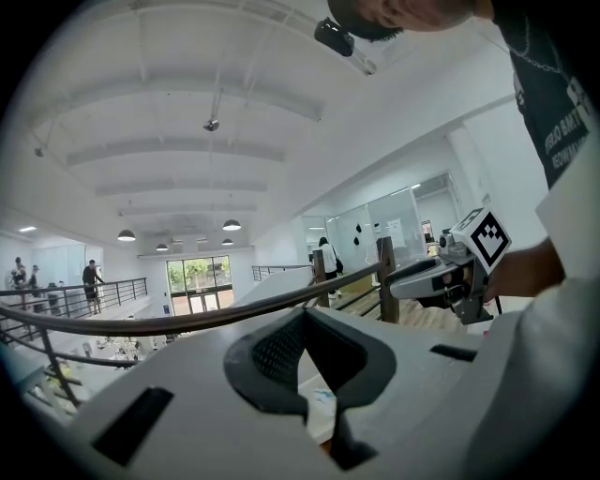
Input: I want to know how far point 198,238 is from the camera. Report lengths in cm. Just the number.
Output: 597.0
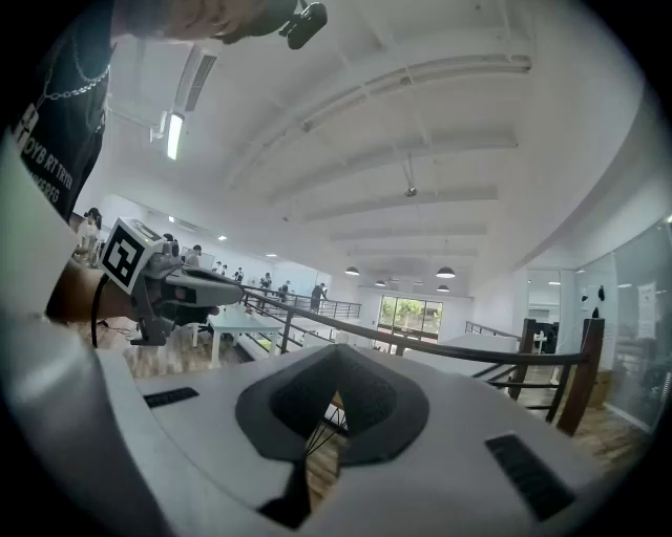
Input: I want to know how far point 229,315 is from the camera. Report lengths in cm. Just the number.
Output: 178.4
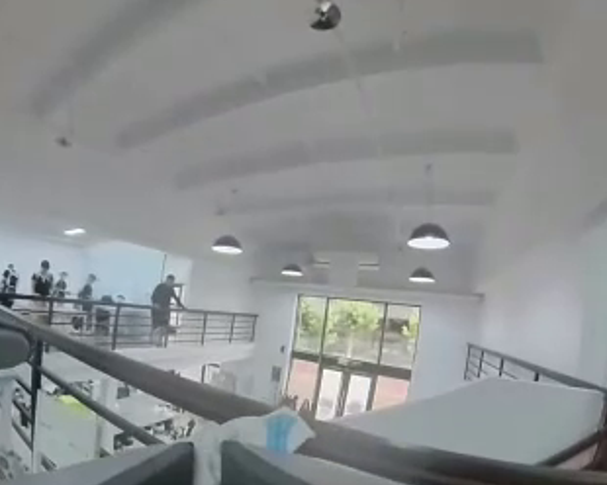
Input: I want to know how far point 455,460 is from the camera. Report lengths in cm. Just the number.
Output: 47.9
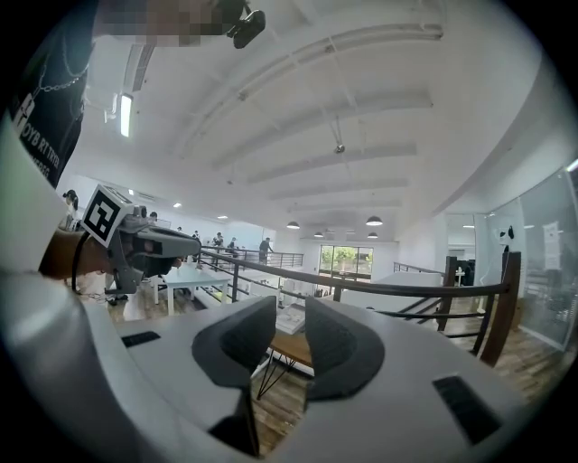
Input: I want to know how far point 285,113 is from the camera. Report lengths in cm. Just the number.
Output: 232.3
